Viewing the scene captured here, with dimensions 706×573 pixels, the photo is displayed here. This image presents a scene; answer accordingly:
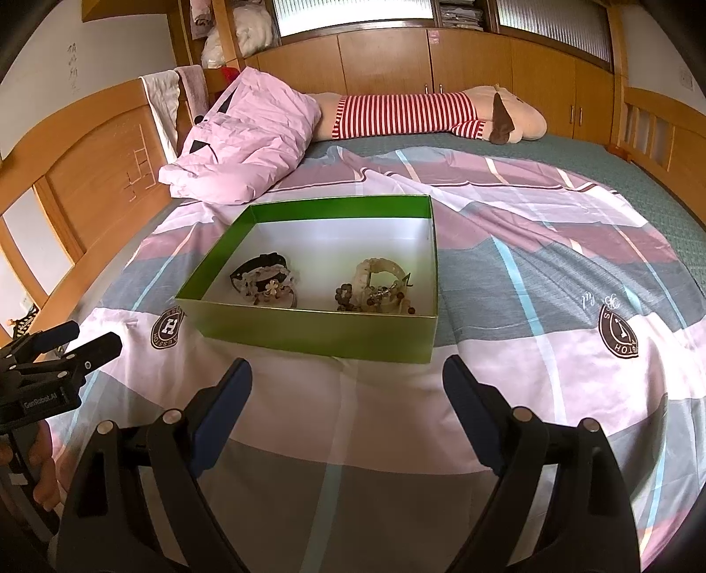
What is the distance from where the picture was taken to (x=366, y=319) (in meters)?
0.21

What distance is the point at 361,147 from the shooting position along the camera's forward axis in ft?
2.58

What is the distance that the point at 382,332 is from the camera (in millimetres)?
220

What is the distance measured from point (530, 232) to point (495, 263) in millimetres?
85

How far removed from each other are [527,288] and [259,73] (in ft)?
3.06

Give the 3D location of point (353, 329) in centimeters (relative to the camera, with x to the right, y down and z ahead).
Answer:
(0.4, 3.5, 22.4)

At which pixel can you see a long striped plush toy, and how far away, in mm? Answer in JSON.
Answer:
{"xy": [419, 112], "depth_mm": 802}

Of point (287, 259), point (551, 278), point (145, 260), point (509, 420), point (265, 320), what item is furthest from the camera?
point (145, 260)

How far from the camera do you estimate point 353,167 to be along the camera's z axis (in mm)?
610

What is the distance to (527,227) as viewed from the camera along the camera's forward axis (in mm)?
343

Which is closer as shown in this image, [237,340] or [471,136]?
[237,340]

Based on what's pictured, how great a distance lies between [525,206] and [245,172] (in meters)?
0.61

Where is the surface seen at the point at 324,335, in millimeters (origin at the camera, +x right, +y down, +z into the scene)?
(-21, 43, 241)

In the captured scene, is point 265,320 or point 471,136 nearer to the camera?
point 265,320

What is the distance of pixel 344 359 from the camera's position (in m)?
0.26

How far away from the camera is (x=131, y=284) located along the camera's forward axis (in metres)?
0.44

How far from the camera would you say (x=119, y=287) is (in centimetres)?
44.7

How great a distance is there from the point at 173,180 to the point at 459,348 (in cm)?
71.5
